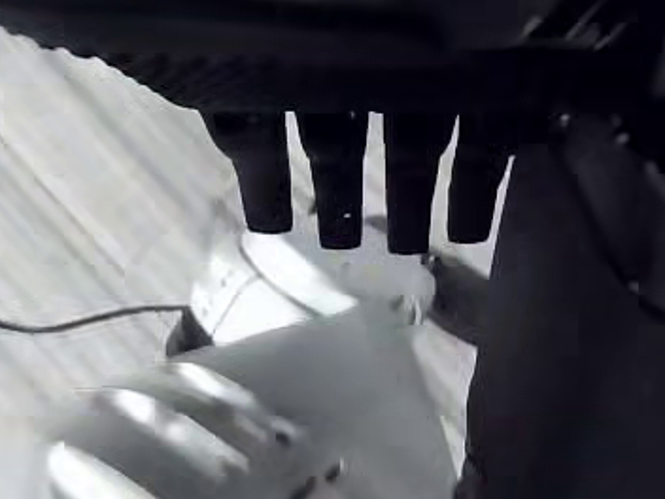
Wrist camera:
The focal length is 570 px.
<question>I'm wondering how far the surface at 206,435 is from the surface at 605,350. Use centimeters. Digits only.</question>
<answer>10.3</answer>
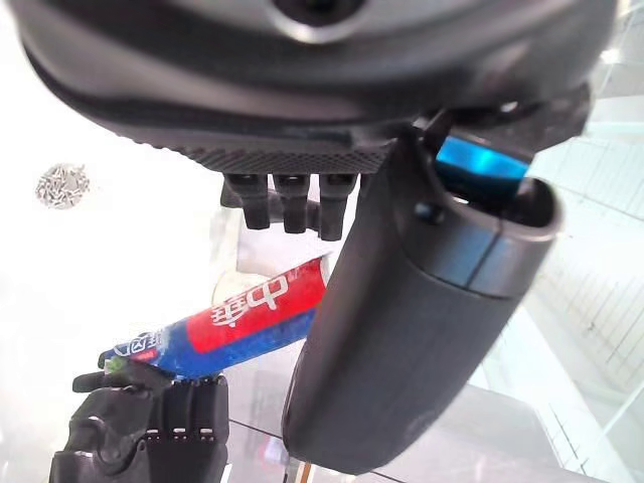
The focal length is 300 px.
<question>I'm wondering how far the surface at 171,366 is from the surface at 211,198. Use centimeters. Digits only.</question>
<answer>44.2</answer>
